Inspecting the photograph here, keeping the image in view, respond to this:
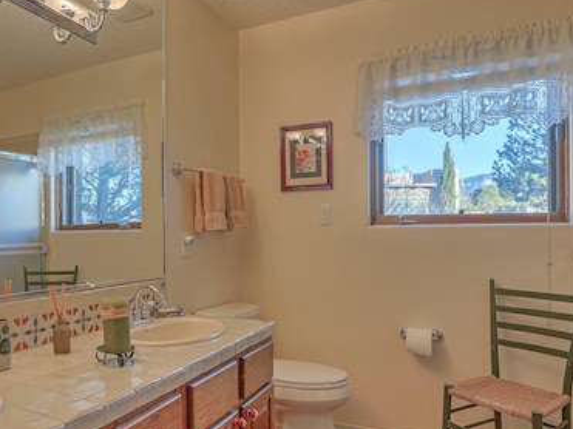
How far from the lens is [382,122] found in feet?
8.33

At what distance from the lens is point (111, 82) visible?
183 cm

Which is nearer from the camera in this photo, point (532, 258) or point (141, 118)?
point (141, 118)

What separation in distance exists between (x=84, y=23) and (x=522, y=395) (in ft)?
7.59

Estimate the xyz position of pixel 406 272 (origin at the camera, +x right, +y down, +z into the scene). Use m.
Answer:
(0.61, 0.31, 2.52)

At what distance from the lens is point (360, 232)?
2.60 m

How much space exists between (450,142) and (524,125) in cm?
32

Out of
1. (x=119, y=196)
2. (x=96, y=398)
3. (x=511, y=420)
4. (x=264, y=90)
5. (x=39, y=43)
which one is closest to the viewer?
(x=96, y=398)

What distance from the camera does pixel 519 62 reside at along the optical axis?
2354 millimetres

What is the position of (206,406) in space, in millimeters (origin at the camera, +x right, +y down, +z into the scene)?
(-248, 590, 1343)

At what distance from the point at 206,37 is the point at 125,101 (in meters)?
0.82

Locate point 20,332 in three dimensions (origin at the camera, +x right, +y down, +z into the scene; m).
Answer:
(-0.84, 0.38, 1.31)

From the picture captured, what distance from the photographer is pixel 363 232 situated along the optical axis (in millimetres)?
2596

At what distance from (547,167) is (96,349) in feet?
7.23

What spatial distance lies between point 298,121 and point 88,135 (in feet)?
4.42

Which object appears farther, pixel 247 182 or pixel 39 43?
pixel 247 182

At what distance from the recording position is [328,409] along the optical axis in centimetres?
216

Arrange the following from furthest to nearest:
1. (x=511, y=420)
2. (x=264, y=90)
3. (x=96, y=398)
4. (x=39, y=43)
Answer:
(x=264, y=90)
(x=511, y=420)
(x=39, y=43)
(x=96, y=398)

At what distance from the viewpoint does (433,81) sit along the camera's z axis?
247 centimetres

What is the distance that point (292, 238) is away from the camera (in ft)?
8.94

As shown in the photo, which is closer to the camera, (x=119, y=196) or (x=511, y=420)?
(x=119, y=196)

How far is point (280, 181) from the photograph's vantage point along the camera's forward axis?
277cm

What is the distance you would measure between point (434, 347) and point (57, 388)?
1.96 metres
